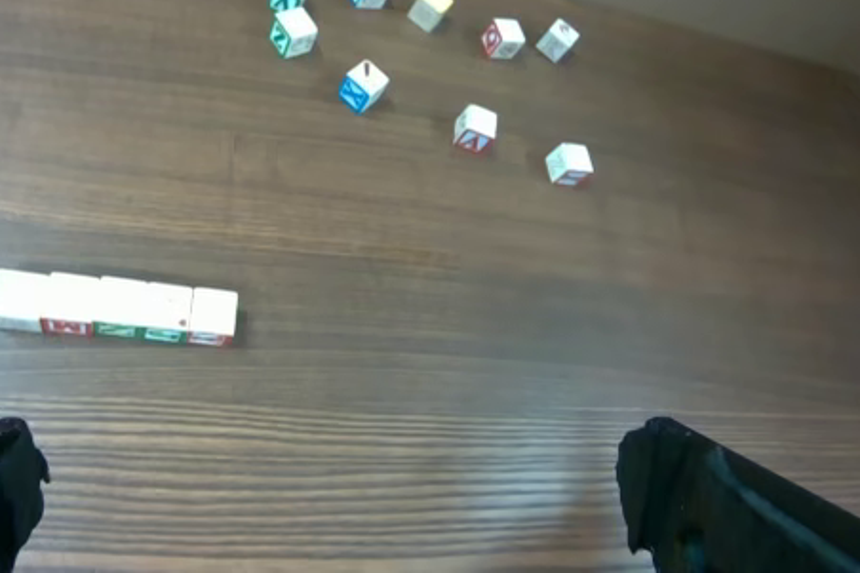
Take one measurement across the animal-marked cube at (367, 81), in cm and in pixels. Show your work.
Real size ≈ 4.2 cm
Endpoints: (346, 103), (380, 69)
Size in the image = sqrt((380 - 346)^2 + (103 - 69)^2) = 48 px
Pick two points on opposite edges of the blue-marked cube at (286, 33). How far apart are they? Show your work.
Real size ≈ 4.2 cm
Endpoints: (270, 39), (314, 25)
Size in the image = sqrt((314 - 270)^2 + (39 - 25)^2) = 46 px
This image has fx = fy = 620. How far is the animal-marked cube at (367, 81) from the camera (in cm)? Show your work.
Depth = focal length * real size / size in the image = 620 * 4.2 / 48 = 54.2 cm
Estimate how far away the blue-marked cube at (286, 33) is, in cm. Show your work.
Depth = focal length * real size / size in the image = 620 * 4.2 / 46 = 56.6 cm
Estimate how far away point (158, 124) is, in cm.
49.4
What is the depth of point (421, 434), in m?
0.455
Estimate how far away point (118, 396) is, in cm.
40.0
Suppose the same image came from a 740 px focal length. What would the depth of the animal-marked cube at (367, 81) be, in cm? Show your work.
Depth = focal length * real size / size in the image = 740 * 4.2 / 48 = 64.8 cm
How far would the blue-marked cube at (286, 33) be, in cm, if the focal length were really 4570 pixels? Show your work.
Depth = focal length * real size / size in the image = 4570 * 4.2 / 46 = 417.3 cm
